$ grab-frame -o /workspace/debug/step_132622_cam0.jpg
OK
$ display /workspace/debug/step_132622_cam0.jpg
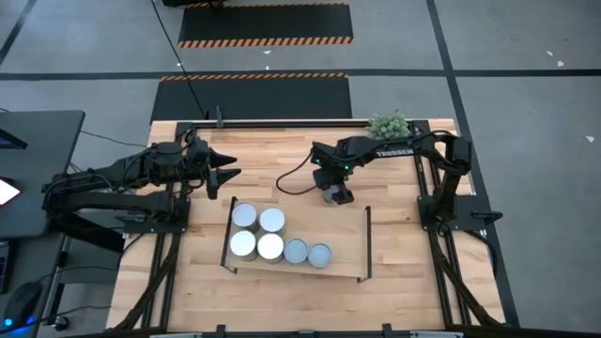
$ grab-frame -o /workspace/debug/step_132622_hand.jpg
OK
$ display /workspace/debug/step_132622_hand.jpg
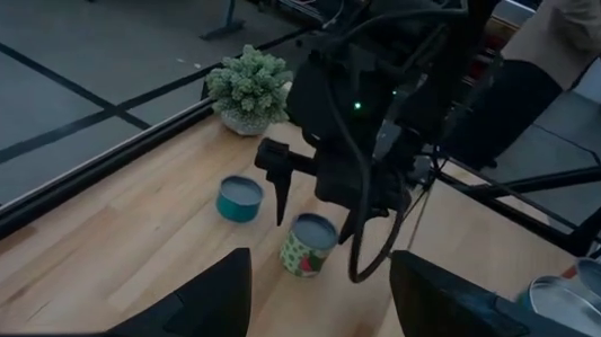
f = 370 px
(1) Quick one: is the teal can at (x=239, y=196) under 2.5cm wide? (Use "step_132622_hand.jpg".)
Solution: No
